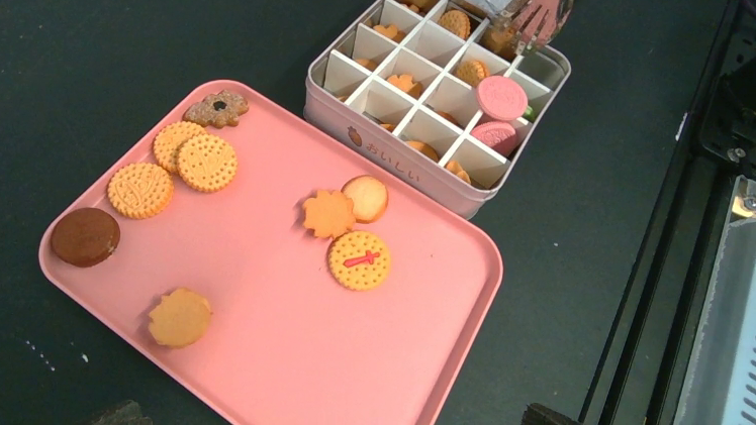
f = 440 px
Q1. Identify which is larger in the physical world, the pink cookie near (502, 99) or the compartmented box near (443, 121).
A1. compartmented box

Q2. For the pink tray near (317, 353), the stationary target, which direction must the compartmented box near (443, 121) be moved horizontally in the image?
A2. left

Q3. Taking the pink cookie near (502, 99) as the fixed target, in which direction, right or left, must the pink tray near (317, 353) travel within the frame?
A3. right

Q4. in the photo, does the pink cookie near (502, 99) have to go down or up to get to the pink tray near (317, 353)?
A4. down

